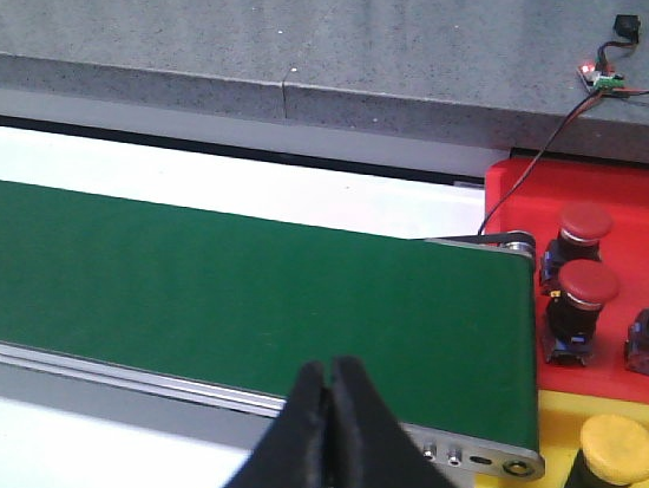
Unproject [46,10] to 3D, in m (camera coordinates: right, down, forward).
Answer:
(-0.320, -0.269, 0.677)

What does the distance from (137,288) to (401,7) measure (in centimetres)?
46.0

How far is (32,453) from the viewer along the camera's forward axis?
1.271ft

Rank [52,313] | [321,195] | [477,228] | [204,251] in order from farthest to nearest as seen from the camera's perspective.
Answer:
1. [321,195]
2. [477,228]
3. [204,251]
4. [52,313]

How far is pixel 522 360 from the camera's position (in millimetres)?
348

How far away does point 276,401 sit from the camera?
13.20 inches

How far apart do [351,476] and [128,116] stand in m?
0.620

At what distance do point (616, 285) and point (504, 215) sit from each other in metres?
0.145

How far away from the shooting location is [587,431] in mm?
308

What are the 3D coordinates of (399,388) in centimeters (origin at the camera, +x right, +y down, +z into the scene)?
(4.3, 8.4, 33.7)

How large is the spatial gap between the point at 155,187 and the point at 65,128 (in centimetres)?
16.4

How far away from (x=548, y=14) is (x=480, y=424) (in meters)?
0.513

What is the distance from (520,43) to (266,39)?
263 millimetres

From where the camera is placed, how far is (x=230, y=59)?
58.0 cm

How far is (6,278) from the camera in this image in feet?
1.338

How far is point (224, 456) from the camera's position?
0.385 meters

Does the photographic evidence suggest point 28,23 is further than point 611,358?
Yes

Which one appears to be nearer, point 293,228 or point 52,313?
point 52,313

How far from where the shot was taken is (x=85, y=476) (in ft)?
1.230

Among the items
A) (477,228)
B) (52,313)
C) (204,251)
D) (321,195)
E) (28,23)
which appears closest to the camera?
(52,313)

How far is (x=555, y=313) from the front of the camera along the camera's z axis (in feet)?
1.354

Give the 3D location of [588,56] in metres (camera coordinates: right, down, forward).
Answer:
(0.260, -0.185, 0.578)

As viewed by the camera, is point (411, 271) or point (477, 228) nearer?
point (411, 271)
